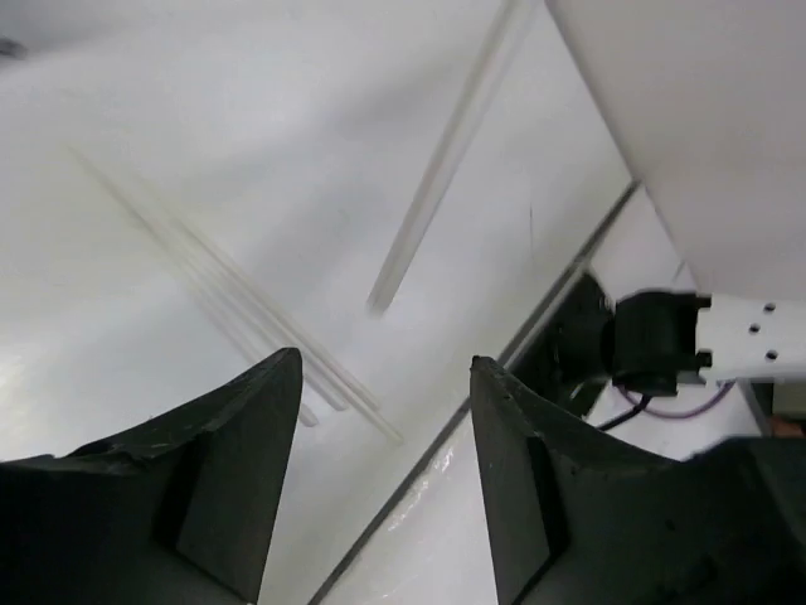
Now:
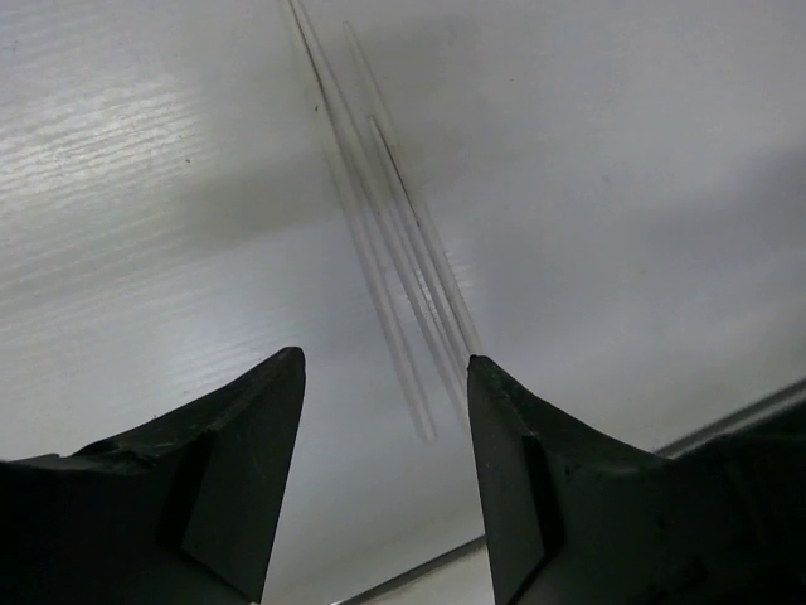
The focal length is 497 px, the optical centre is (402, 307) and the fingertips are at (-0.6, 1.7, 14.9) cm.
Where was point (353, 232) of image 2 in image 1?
[210, 317]
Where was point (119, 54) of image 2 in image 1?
out of view
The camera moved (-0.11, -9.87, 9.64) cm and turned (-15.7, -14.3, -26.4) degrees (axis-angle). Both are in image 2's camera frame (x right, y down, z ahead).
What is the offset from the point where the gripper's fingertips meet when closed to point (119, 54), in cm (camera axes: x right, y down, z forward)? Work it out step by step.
Match in image 1: out of view, so can't triangulate
Estimated depth: about 17.3 cm
Right of the camera: about -10.0 cm
Down from the camera: about -8.9 cm
From the fingertips = (right, down, depth) - fingertips = (-10.0, -8.9, 17.3) - (-0.6, 1.7, 14.9) = (-9.4, -10.6, 2.4) cm
Between the fingers? no
